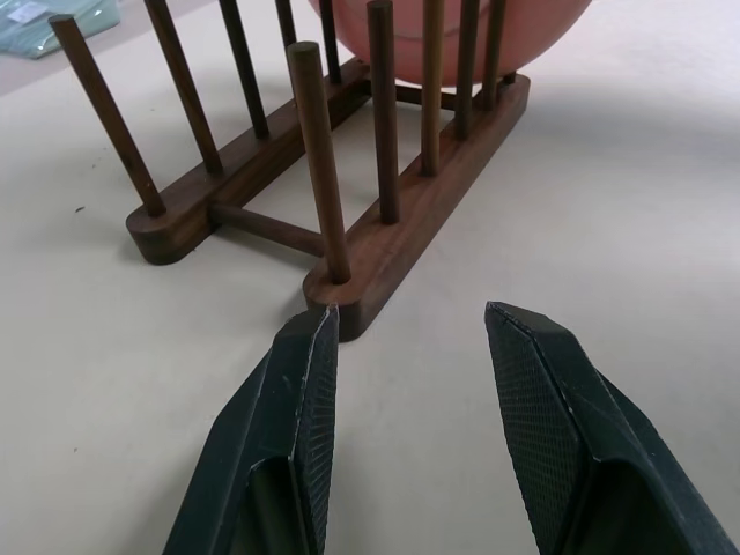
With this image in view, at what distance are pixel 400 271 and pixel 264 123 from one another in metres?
0.124

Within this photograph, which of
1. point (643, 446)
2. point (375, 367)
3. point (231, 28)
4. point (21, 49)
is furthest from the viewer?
point (21, 49)

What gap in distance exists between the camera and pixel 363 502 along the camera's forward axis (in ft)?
0.401

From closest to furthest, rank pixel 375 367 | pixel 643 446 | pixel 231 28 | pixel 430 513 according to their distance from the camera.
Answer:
pixel 643 446 < pixel 430 513 < pixel 375 367 < pixel 231 28

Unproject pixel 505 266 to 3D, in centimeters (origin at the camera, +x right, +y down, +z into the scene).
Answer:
(5.6, -0.5, 18.7)

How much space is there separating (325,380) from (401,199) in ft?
0.397

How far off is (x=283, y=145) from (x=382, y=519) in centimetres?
19.5

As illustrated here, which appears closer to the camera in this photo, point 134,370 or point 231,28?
point 134,370

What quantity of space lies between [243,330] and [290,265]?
3.8cm

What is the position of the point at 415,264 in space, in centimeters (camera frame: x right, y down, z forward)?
(1.9, -0.6, 19.3)

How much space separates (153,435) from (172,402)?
0.012 meters

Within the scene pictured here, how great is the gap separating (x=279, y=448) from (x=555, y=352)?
0.152ft

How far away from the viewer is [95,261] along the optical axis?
21.0 centimetres

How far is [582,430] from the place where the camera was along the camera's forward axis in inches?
2.47

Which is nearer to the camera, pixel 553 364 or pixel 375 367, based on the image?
pixel 553 364

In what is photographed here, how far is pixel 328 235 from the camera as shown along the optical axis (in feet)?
0.498

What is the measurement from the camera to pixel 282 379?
72mm

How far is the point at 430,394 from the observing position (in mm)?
146

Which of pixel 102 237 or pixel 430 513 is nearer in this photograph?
pixel 430 513

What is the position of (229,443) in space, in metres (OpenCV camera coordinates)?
(-0.020, 0.023, 0.064)

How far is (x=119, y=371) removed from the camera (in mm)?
162

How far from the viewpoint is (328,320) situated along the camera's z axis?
0.102m

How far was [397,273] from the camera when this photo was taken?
0.178 metres
